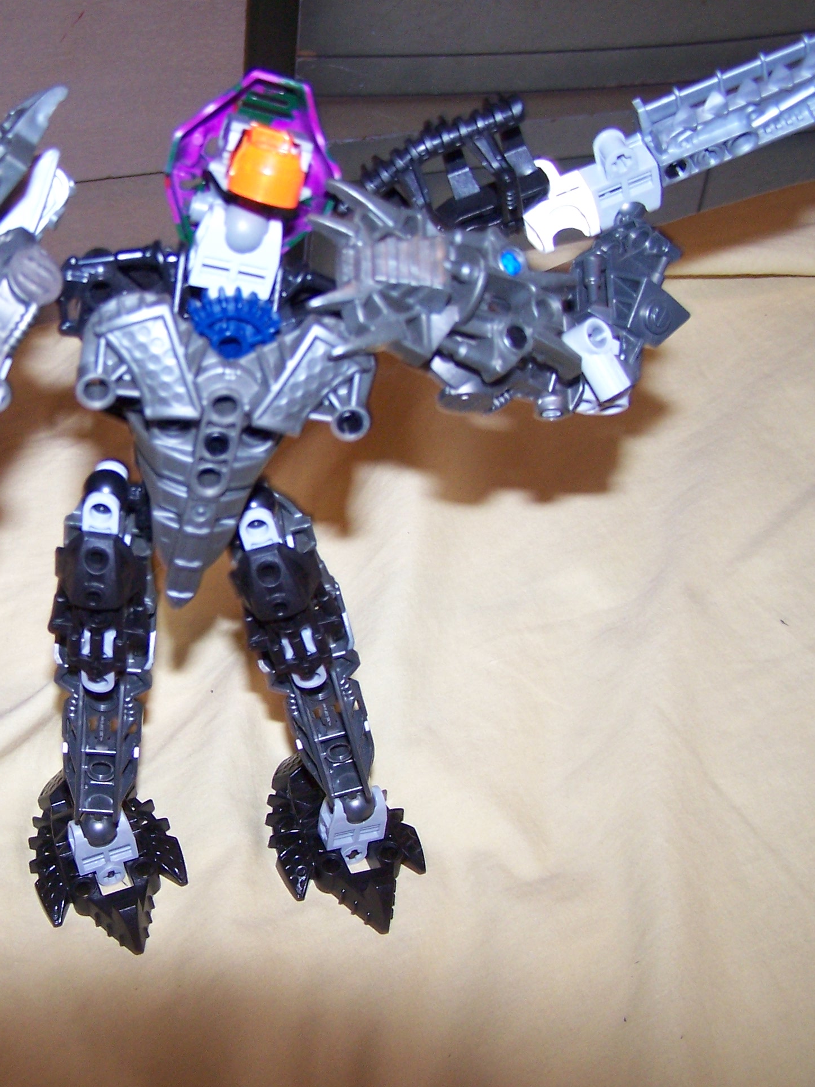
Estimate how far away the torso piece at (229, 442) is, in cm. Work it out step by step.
Edge pixels: (170, 299), (170, 601)
Actual span ≈ 6.5 cm
Span in pixels = 601 − 299 = 302 px
Focal length ≈ 1590 px
Distance = focal length × actual span ÷ span in pixels = 1590 × 6.5 ÷ 302 = 34.2 cm
